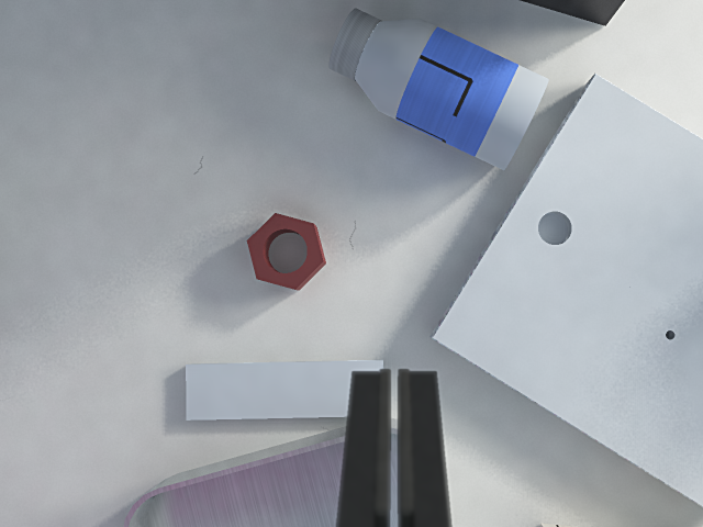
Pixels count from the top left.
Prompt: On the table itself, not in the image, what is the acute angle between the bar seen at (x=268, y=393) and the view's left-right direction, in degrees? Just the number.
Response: 1

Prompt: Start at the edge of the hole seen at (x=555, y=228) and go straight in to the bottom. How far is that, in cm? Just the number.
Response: 0.8

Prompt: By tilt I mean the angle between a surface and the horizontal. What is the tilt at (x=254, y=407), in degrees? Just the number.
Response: 0

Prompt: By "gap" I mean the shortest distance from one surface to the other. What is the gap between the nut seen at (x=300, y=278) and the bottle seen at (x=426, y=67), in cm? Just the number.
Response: 6.0

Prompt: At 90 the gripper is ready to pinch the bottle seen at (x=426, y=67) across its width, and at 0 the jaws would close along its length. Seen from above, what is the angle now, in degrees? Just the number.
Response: 25

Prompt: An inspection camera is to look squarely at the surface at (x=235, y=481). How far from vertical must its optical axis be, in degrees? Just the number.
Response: 0

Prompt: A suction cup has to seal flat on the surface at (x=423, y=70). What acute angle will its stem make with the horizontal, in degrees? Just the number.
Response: 80

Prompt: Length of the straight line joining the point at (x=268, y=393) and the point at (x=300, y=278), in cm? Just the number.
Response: 5.8

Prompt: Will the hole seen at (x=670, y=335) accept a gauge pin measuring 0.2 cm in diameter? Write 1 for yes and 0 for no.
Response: 1

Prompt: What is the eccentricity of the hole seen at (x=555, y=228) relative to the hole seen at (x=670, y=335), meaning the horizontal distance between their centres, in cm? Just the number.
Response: 7.2

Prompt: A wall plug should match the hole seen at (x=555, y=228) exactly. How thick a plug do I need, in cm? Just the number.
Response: 1.6

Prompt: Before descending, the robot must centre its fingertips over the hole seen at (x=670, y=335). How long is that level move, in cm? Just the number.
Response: 12.7

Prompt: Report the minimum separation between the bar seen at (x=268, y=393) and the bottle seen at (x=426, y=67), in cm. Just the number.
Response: 10.5

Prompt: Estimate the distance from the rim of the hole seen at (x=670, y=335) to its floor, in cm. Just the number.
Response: 0.7

